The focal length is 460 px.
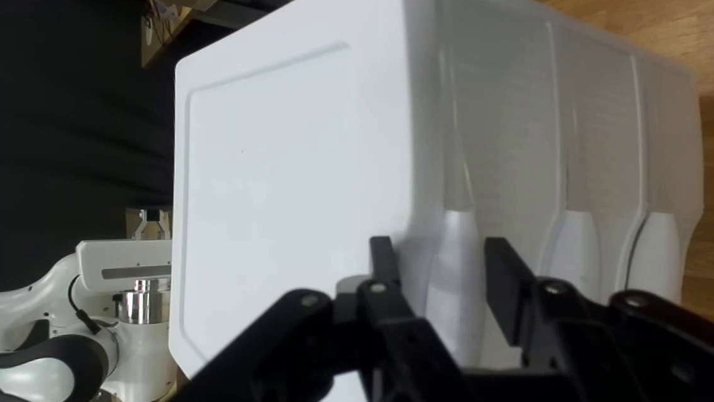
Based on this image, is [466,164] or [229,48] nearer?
[466,164]

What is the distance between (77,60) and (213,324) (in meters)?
1.729

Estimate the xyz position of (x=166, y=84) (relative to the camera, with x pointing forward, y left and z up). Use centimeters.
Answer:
(190.4, 77.5, 47.5)

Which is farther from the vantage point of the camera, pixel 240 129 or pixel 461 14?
pixel 240 129

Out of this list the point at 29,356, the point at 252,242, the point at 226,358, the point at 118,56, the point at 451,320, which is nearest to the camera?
the point at 226,358

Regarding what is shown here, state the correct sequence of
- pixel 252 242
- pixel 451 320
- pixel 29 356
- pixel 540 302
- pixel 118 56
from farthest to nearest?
1. pixel 118 56
2. pixel 29 356
3. pixel 252 242
4. pixel 451 320
5. pixel 540 302

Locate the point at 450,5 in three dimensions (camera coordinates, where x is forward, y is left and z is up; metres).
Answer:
(0.188, -0.038, 0.079)

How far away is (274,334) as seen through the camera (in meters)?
0.104

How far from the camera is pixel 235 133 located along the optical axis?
1.076 feet

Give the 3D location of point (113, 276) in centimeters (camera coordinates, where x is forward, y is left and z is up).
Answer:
(68.5, 36.1, -11.2)

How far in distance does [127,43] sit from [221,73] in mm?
1762

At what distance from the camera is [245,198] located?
0.315 m

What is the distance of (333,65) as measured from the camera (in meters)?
0.224

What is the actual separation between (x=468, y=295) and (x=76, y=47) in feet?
6.414

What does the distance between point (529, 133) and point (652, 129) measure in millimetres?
118

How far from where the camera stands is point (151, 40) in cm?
172.2

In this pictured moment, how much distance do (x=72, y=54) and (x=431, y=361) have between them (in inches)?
78.50

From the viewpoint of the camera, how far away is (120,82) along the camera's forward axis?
1.790 meters

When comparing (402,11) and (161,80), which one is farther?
(161,80)

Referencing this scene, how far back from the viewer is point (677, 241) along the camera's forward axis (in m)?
0.275

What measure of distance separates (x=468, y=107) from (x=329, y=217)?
8.4cm

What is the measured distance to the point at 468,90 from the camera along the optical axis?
189mm

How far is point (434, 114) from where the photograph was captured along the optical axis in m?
0.178
